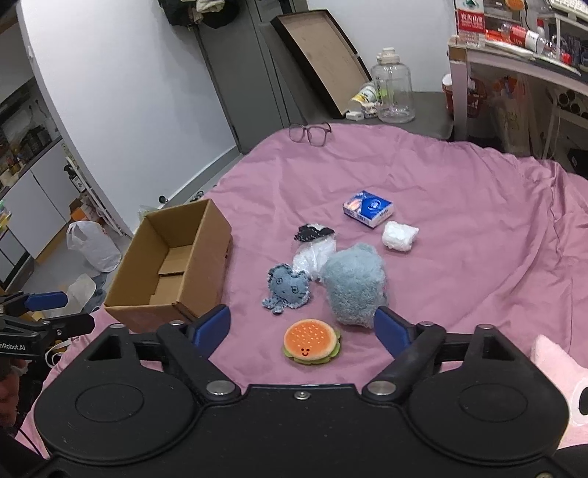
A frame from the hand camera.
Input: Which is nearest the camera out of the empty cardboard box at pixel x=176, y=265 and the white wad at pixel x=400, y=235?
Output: The closer one is the white wad.
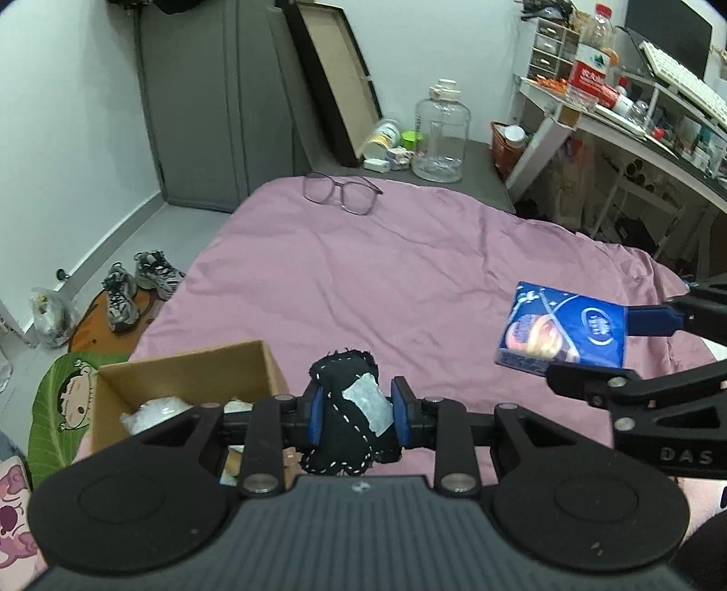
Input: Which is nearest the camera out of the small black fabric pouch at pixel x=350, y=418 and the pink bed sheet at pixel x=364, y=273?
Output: The closer one is the small black fabric pouch.
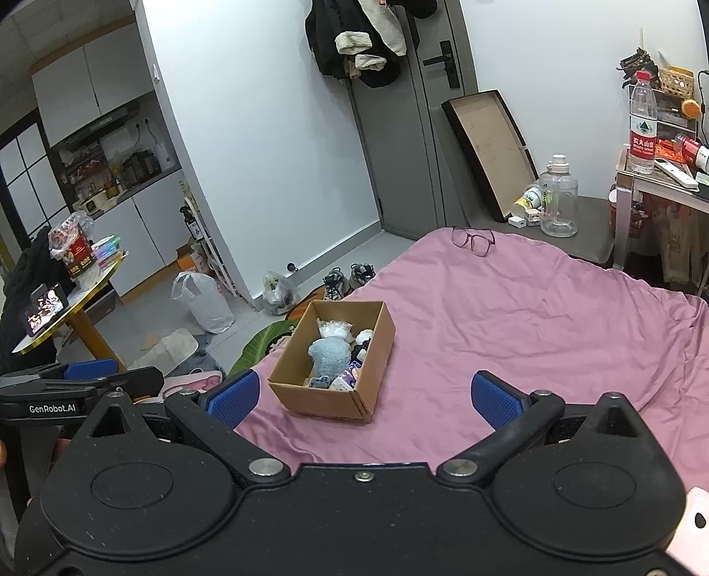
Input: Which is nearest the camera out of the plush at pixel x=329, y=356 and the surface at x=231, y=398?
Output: The closer one is the surface at x=231, y=398.
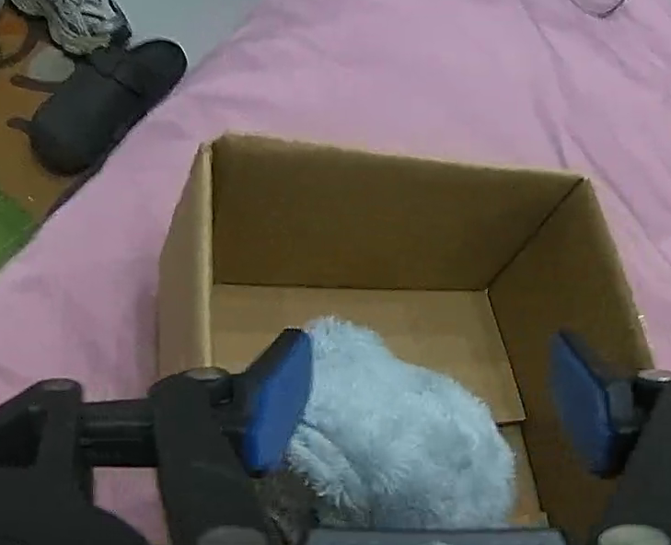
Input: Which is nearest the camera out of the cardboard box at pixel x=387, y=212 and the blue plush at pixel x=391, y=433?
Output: The closer one is the blue plush.
